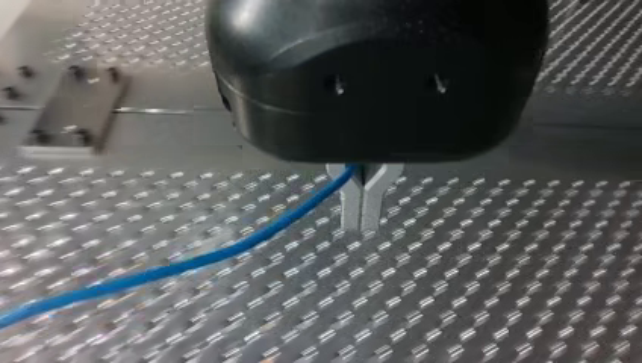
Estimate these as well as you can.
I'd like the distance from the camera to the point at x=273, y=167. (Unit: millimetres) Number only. 335
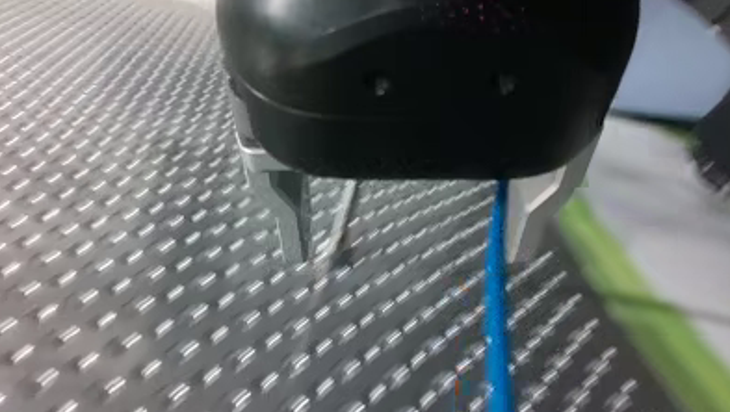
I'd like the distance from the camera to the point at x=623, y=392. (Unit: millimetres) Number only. 246
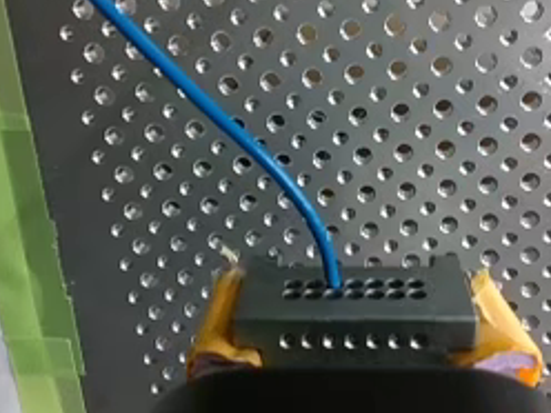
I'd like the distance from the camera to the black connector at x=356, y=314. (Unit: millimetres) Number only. 114
